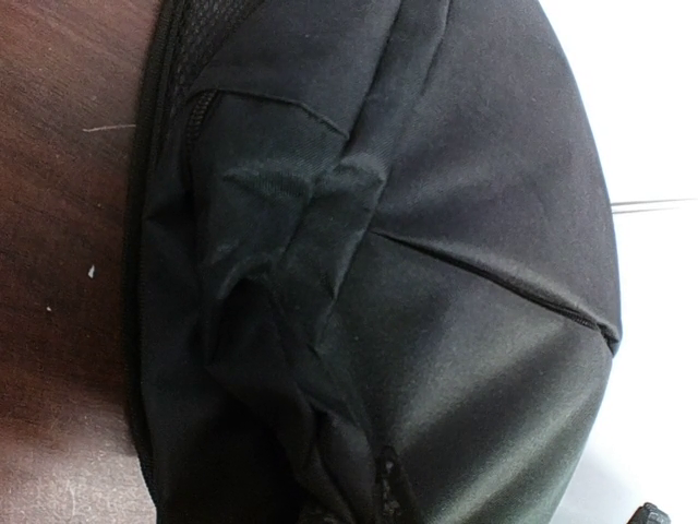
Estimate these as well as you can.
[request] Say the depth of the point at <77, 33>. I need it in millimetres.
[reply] 97 mm
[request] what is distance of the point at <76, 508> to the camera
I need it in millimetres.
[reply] 94 mm
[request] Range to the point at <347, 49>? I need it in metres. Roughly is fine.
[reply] 0.16 m
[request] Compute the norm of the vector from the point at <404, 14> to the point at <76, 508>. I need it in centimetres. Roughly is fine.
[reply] 31 cm
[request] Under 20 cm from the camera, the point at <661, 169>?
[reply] no
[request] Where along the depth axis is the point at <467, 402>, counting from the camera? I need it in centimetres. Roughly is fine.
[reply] 17 cm
